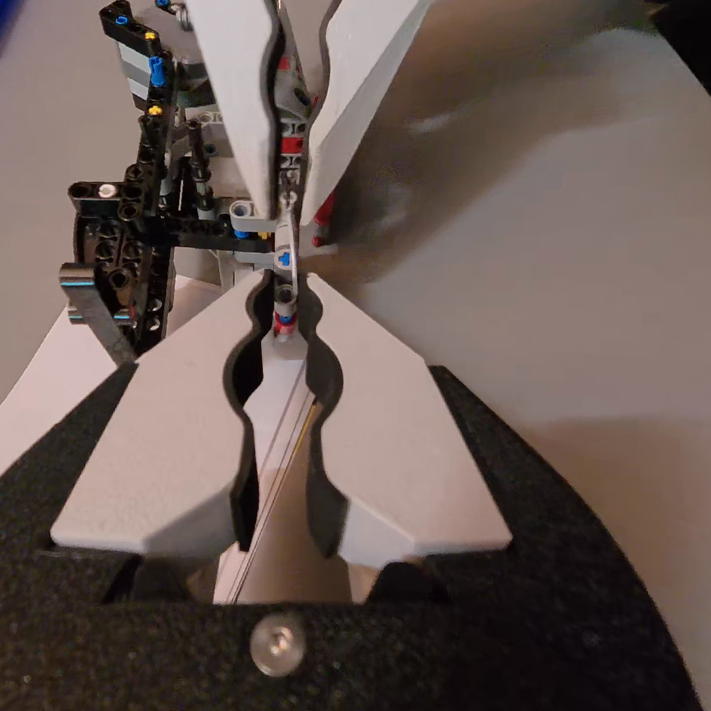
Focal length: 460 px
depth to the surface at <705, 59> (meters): 0.27
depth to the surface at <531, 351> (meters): 0.17
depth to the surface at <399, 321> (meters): 0.18
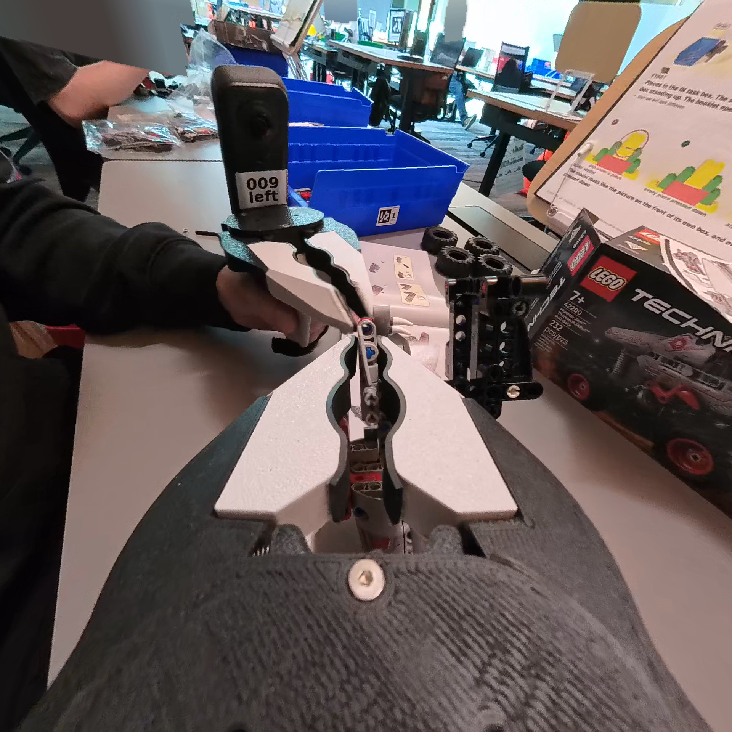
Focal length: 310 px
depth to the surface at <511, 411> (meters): 0.30
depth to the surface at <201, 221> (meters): 0.47
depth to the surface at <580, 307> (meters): 0.29
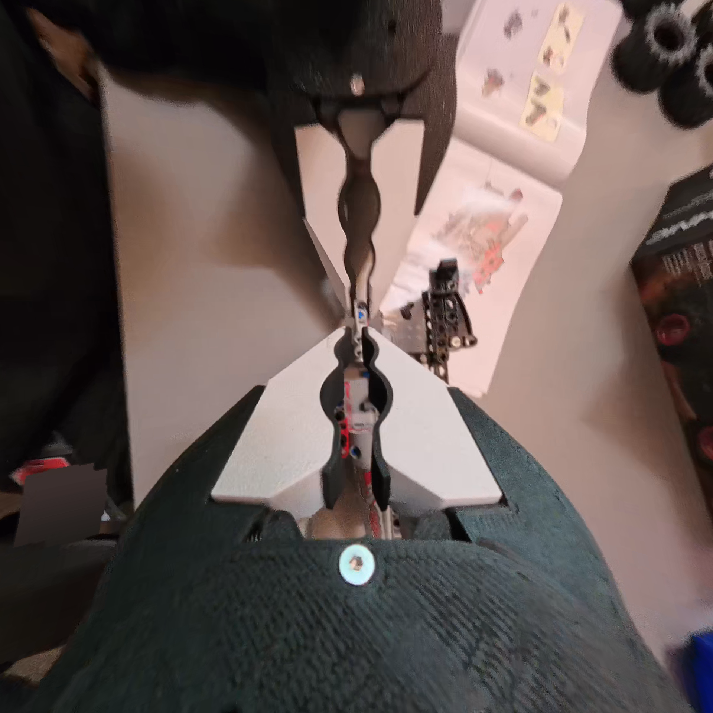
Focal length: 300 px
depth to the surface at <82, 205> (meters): 0.22
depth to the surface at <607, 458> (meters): 0.25
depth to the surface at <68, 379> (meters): 0.23
